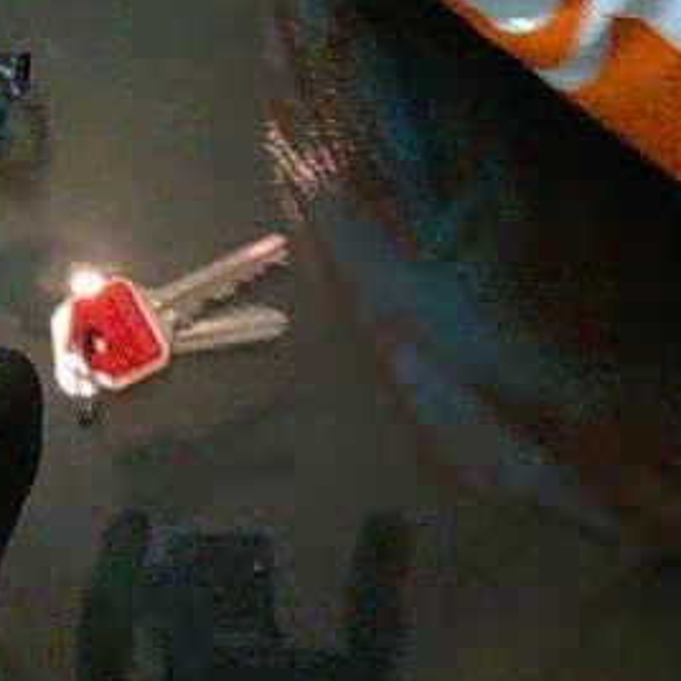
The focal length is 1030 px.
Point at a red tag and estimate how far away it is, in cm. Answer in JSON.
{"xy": [123, 341], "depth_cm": 18.7}
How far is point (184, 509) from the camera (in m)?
0.181
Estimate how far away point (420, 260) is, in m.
0.199
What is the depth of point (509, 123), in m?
0.209
